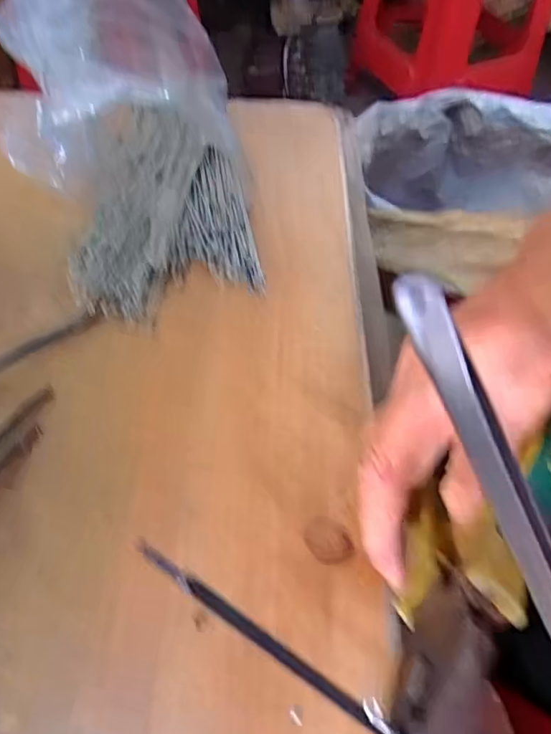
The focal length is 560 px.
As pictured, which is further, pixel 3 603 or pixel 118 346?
pixel 118 346

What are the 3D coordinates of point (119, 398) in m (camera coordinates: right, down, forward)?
(-0.075, 0.015, 0.268)

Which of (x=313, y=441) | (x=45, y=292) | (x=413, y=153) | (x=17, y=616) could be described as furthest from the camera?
(x=413, y=153)

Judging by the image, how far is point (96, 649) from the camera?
0.671ft

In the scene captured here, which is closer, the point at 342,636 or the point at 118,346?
the point at 342,636

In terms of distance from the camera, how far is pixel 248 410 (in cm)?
26.7

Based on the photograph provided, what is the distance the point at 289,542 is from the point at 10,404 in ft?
0.474

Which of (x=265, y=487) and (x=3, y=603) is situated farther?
(x=265, y=487)

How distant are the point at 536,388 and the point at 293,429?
12.1cm

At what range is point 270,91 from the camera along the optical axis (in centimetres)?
164.3

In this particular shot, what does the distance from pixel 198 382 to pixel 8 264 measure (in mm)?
137

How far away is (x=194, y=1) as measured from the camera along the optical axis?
4.297ft

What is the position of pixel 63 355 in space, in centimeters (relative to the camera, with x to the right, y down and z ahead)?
(-10.6, -0.6, 27.5)

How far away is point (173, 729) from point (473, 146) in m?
0.686

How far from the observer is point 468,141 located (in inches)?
26.84

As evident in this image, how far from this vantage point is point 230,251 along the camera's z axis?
12.65 inches

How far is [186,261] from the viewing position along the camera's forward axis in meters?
0.320

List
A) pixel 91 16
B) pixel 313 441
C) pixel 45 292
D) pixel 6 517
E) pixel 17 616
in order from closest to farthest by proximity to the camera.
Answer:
pixel 17 616 → pixel 6 517 → pixel 313 441 → pixel 45 292 → pixel 91 16

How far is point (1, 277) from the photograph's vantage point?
30.7 cm

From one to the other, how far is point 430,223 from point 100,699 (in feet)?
1.252

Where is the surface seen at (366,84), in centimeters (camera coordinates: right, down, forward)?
(31.8, -99.3, 196.9)

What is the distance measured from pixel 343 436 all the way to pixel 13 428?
153 millimetres

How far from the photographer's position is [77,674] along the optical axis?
200 millimetres
